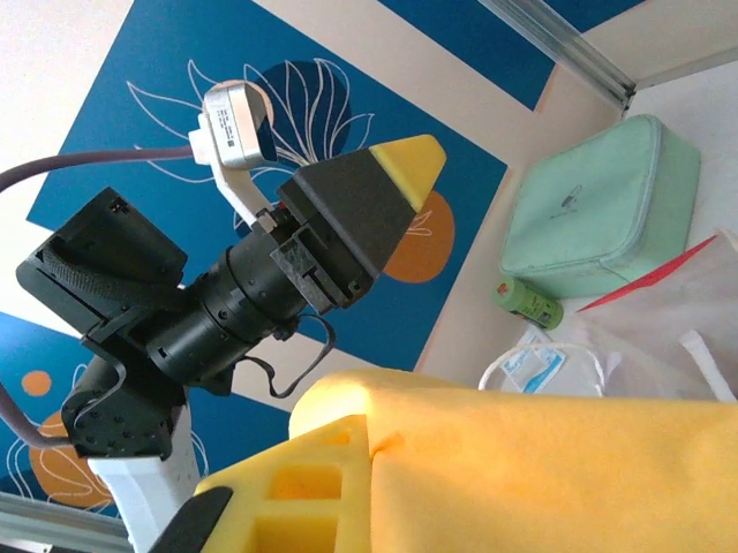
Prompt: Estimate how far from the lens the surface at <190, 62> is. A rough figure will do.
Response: I'd estimate 625 millimeters.

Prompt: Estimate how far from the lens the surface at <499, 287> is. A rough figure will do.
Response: I'd estimate 705 millimeters.

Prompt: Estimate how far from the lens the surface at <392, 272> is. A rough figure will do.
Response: I'd estimate 752 millimeters.

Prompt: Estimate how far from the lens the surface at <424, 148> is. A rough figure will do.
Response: I'd estimate 210 millimeters.

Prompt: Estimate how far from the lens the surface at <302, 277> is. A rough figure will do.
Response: I'd estimate 226 millimeters.

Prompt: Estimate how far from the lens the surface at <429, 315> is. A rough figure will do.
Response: I'd estimate 781 millimeters.

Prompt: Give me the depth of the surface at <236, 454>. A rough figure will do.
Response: 716 millimeters from the camera.

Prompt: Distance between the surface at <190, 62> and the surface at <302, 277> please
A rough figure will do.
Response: Around 542 millimeters, point to point.

